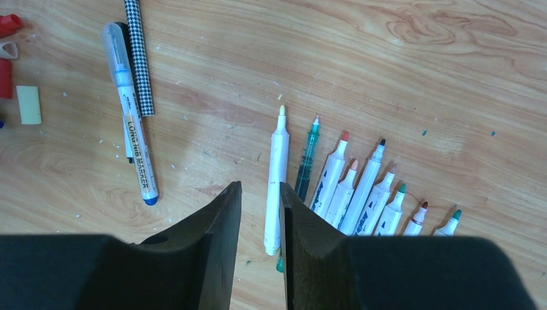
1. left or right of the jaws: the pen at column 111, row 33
left
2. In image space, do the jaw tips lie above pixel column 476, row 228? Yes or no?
Yes.
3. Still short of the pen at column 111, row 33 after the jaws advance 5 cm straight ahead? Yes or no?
Yes.
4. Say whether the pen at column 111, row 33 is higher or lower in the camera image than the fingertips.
Higher.
